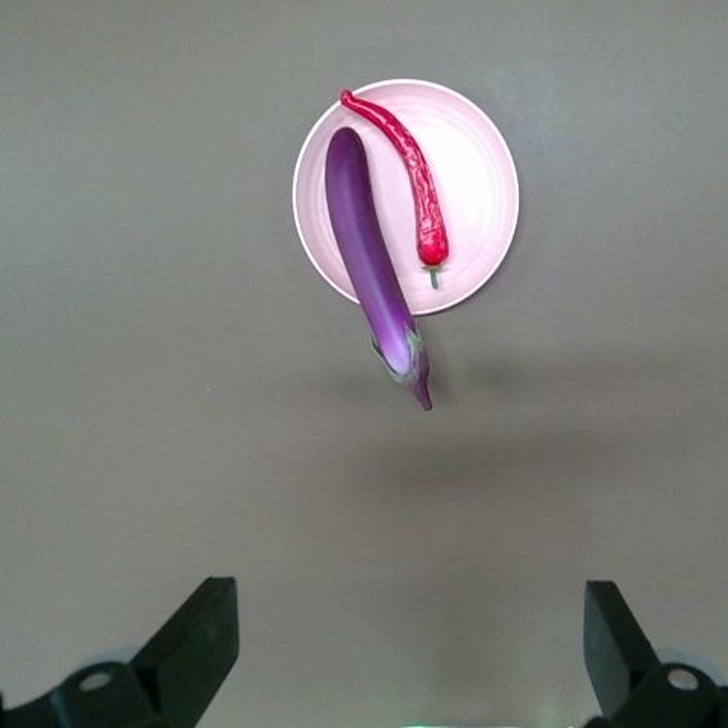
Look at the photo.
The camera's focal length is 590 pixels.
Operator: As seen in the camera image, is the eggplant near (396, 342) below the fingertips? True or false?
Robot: false
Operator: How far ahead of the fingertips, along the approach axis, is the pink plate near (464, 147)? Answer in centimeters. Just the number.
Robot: 37.2
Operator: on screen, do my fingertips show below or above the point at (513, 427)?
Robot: below
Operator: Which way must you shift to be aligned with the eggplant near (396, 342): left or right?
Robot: left
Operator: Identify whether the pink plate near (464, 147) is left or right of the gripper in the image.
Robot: right
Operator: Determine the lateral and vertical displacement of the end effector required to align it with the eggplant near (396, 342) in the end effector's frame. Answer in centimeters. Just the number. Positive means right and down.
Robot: (-3.6, -5.7)
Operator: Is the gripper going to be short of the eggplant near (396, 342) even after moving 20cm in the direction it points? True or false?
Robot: true
